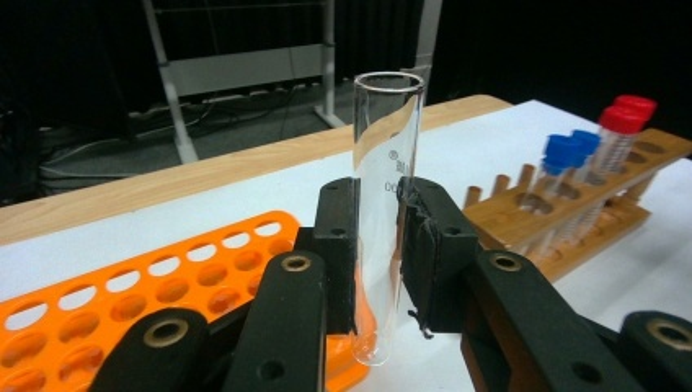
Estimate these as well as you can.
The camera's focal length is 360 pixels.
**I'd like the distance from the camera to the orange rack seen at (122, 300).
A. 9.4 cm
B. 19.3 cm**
B.

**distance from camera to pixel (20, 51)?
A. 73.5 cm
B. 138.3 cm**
B.

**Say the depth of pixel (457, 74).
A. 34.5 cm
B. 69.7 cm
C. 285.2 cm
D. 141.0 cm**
D.

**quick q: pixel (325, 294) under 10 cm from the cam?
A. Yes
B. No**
A.

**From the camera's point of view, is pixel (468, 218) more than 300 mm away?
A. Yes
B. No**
B.

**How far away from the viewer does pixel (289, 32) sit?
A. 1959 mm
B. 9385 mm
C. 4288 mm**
A.

